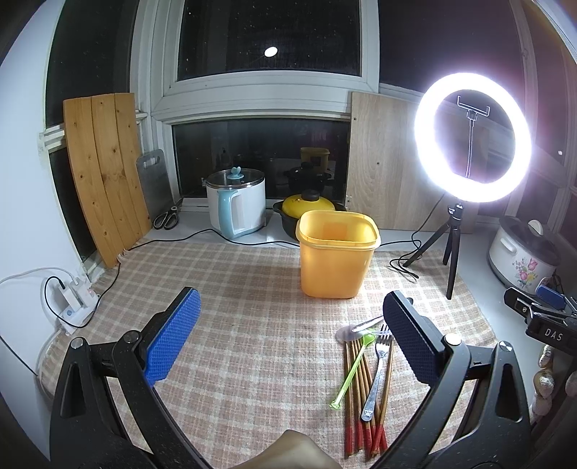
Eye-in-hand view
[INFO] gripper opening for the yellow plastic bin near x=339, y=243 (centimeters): 12
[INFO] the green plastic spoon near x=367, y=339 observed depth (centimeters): 33
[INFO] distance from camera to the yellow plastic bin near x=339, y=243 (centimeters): 34
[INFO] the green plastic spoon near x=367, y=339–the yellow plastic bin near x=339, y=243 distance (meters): 0.17
